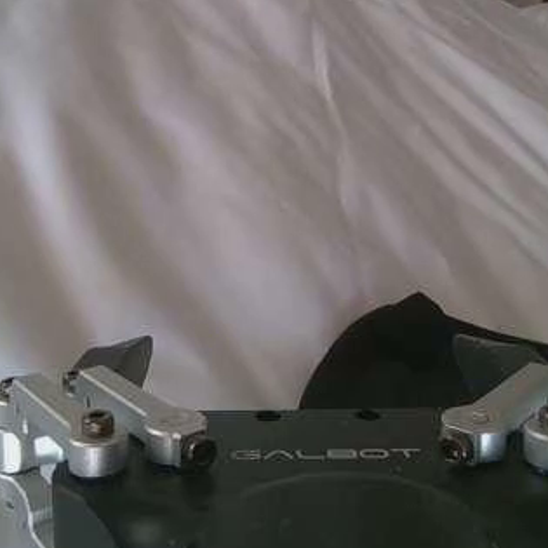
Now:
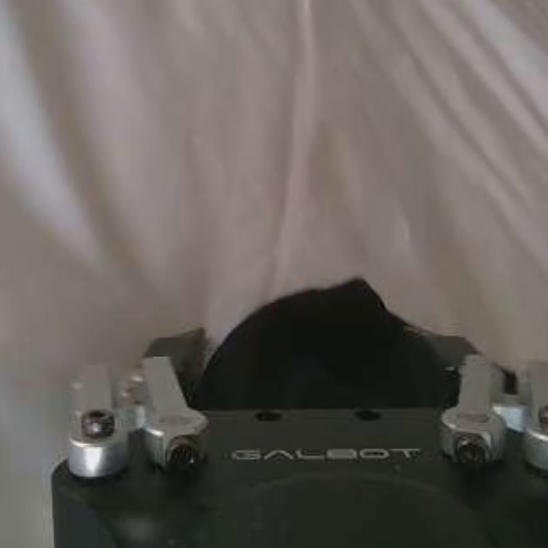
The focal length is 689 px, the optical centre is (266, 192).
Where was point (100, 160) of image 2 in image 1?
[214, 241]
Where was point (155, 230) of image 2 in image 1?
[265, 286]
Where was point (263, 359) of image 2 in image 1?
[365, 365]
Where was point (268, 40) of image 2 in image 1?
[308, 130]
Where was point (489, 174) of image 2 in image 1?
[503, 211]
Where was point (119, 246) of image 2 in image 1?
[243, 300]
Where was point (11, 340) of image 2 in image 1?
[196, 369]
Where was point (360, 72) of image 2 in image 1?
[383, 143]
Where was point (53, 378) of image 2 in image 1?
[228, 392]
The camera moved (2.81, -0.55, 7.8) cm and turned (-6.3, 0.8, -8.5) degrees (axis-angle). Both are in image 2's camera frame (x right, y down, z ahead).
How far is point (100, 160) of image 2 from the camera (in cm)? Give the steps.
Same point in image 1: (214, 241)
Lens distortion: small
Corrected for the turn = (214, 241) rotated by (6.3, -0.8, 8.5) degrees = (203, 156)
Parallax in x = 203 − 100 = 103 px
Pixels from centre = 203 − 266 = -63 px
Depth = (focal length × move right − pixels from centre × move ahead) / parallax = (689 × 2.81 − (-63) × 7.8) / 103 = (1936.09 − (-491.4)) / 103 = 2427.49 / 103 = 23.6 cm
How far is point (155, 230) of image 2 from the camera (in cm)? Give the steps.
Same point in image 1: (265, 286)
Lens distortion: small
Corrected for the turn = (265, 286) rotated by (6.3, -0.8, 8.5) degrees = (247, 208)
Parallax in x = 247 − 155 = 92 px
Pixels from centre = 247 − 266 = -19 px
Depth = (focal length × move right − pixels from centre × move ahead) / parallax = (689 × 2.81 − (-19) × 7.8) / 92 = (1936.09 − (-148.2)) / 92 = 2084.29 / 92 = 22.7 cm
